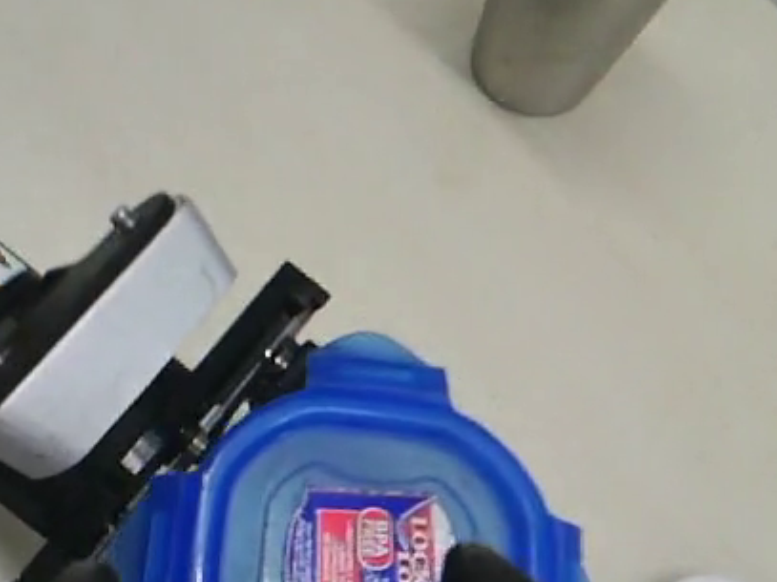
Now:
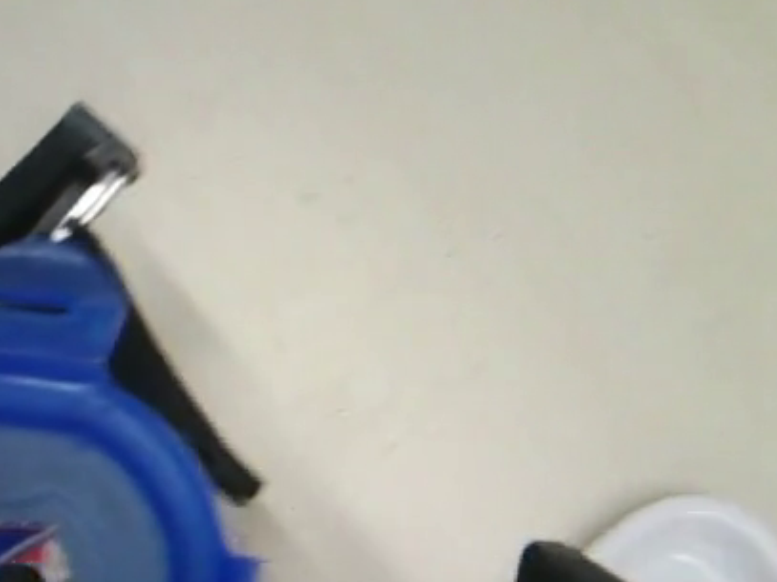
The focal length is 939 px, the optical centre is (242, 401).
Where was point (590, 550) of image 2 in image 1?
out of view
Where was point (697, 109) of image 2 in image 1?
[676, 281]
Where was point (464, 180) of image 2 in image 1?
[511, 327]
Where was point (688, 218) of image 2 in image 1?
[678, 360]
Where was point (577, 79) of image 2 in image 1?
[587, 256]
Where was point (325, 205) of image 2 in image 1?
[405, 343]
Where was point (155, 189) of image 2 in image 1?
hidden
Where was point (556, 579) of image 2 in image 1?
on the gripper
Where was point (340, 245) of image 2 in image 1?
hidden
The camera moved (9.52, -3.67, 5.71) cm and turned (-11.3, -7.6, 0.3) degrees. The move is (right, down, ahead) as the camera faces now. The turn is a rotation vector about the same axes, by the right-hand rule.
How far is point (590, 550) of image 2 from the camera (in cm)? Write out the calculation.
Same point in image 1: out of view, so can't triangulate
Depth by eye ≈ 30.7 cm
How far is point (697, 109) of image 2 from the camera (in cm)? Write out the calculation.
Same point in image 1: (676, 281)
Lens distortion: small
With the camera's turn undone = (676, 281) rotated by (11.3, 7.6, -0.3) degrees = (864, 65)
Disparity in x = 864 - 697 = 167 px
Pixels from centre = 864 - 242 = 622 px
Depth = (focal length · move right - pixels from centre · move ahead) / disparity = (939 · 9.52 - 622 · 5.71) / 167 = (8939.28 - 3551.62) / 167 = 5387.66 / 167 = 32.3 cm
